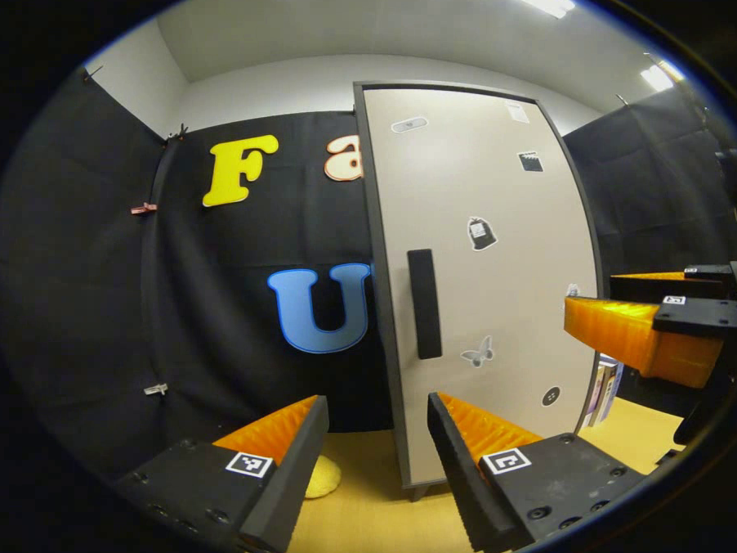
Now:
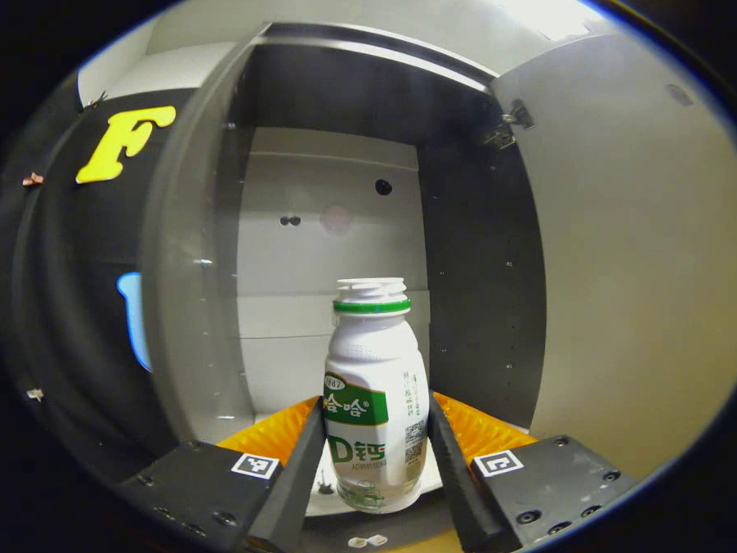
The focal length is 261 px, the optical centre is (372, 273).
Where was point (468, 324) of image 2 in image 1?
hidden
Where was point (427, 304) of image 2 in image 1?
hidden
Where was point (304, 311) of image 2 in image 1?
hidden
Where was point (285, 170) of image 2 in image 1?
hidden
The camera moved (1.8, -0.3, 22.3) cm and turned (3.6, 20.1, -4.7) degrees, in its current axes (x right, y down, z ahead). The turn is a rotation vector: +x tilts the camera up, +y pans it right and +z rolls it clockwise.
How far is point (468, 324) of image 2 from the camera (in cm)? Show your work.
Match in image 1: hidden, so can't triangulate
Depth ≈ 41.8 cm
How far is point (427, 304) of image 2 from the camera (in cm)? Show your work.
Match in image 1: hidden, so can't triangulate
Depth ≈ 53.1 cm
